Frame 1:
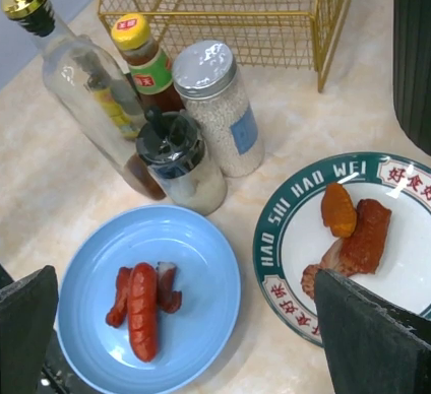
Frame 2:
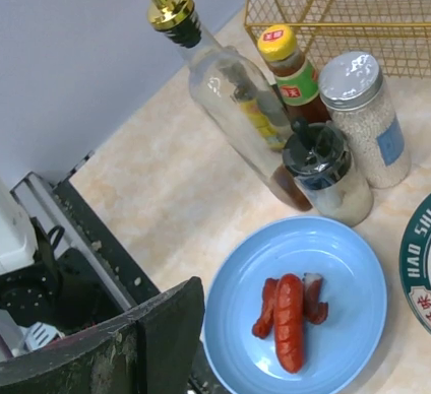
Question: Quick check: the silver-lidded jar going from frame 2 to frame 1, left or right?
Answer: left

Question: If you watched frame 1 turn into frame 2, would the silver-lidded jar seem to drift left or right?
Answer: right

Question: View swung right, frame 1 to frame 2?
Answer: no

